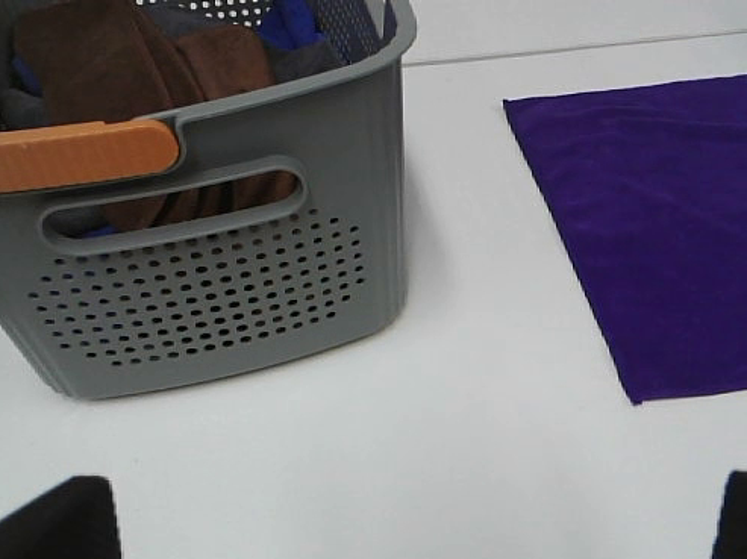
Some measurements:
Q: What's the left-right and up-down distance between where the gripper is pointing and the orange handle near (59, 156)?
1: 14.2 centimetres right, then 3.0 centimetres up
2: 14.2 centimetres left, then 3.0 centimetres up
3: 14.2 centimetres right, then 3.0 centimetres down
4: 14.2 centimetres left, then 3.0 centimetres down
A: 2
Q: Quick one: depth of the orange handle near (59, 156)?
1: 21.0 centimetres
2: 14.5 centimetres
3: 44.1 centimetres
4: 30.5 centimetres
A: 4
